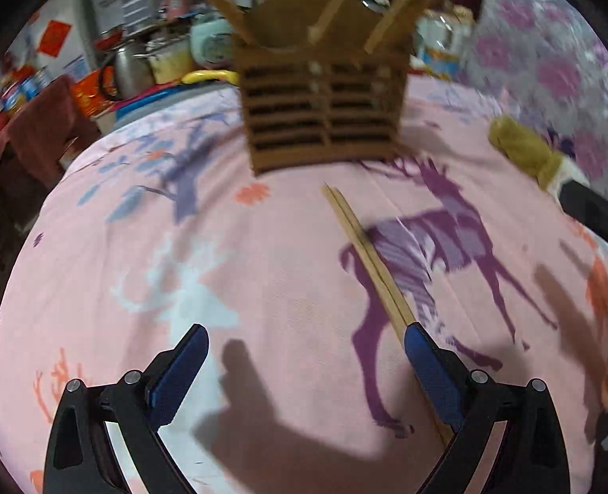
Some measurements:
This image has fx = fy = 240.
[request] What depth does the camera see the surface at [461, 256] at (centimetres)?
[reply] 15.6
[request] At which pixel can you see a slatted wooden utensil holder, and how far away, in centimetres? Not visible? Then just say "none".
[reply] [326, 119], 18.8 cm
